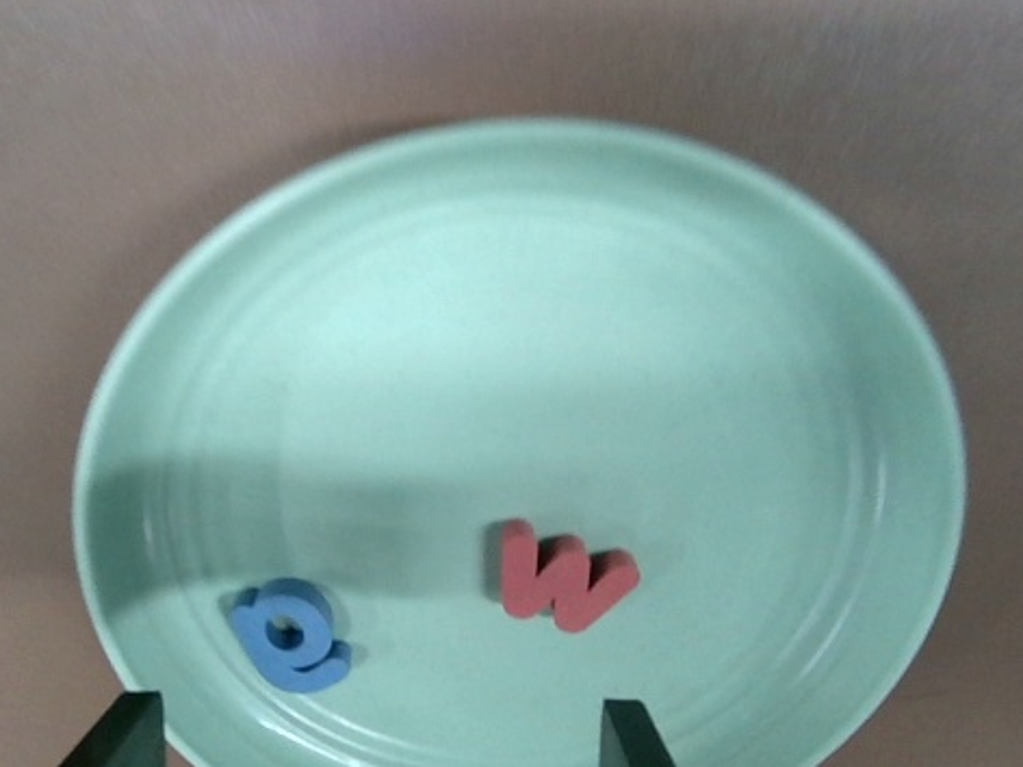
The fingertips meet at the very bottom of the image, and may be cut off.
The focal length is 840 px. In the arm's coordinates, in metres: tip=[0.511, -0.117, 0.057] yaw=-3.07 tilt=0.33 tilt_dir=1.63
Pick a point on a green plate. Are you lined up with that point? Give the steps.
Green plate: pixel (590, 330)
Going straight down, the gripper lands at: (396, 575)
Offset right in the image ≈ 0.046 m
Offset up in the image ≈ 0.066 m
Image right, in the arm's axes = (cos(yaw), sin(yaw)) = (cos(-3.07), sin(-3.07)) = (-0.997, -0.072)
Image up, in the arm's axes = (-sin(yaw), cos(yaw)) = (0.072, -0.997)
Move = offset right · image right + offset up · image up = 0.046 · (-0.997, -0.072) + 0.066 · (0.072, -0.997) = (-0.041, -0.069) m
Goal = tip + move = (0.511, -0.117) + (-0.041, -0.069) = (0.470, -0.186) m
Distance to move = √((-0.041)² + (-0.069)²) = 0.080 m
Lined up (within 0.02 m)? 0.080 ≥ 0.02, so no
